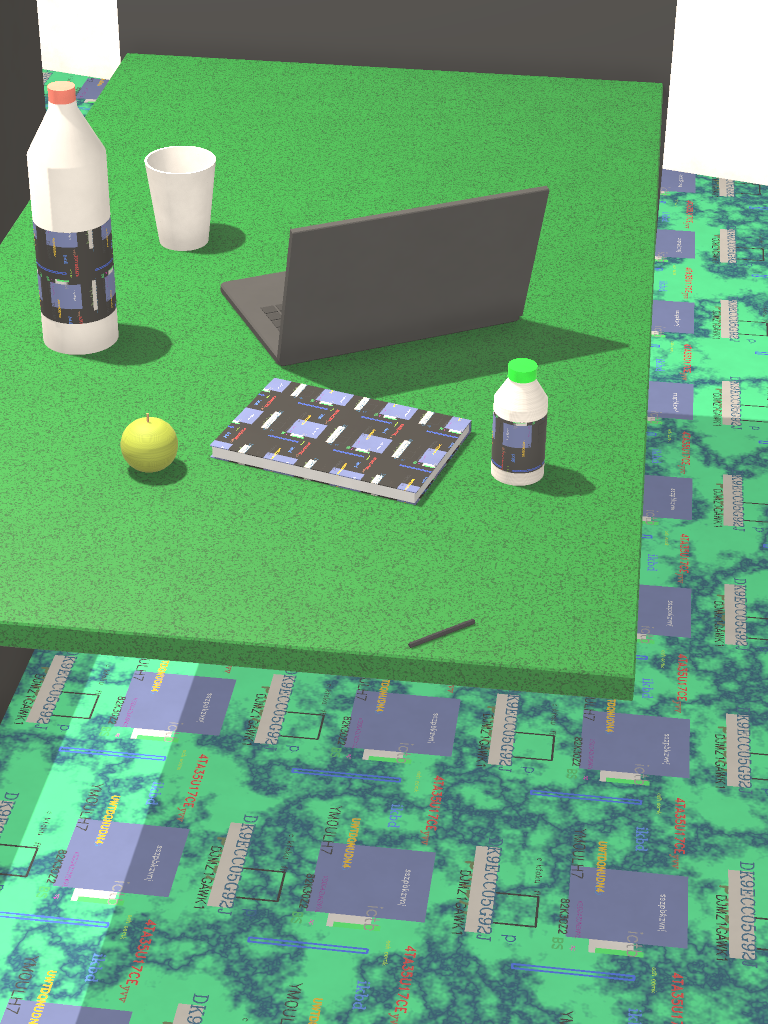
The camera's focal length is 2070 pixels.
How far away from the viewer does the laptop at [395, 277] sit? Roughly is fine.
2.4m.
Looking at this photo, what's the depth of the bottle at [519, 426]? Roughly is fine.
2.1m.
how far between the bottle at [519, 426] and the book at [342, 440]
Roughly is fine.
0.2m.
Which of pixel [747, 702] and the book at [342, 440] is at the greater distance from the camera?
Pixel [747, 702].
